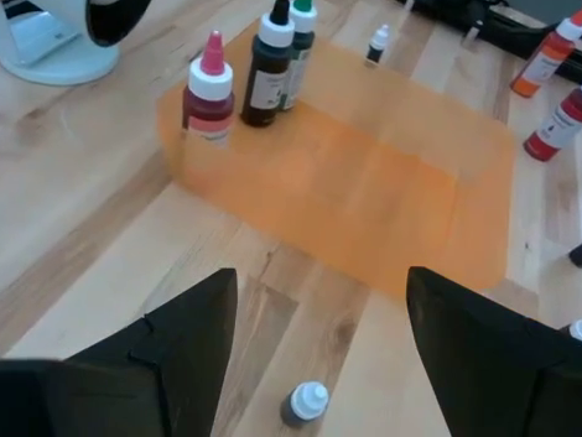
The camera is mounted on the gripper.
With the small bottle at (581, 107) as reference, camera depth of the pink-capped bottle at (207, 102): closer.
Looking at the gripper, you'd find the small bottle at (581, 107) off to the right in this shot.
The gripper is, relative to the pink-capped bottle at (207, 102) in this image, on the right.
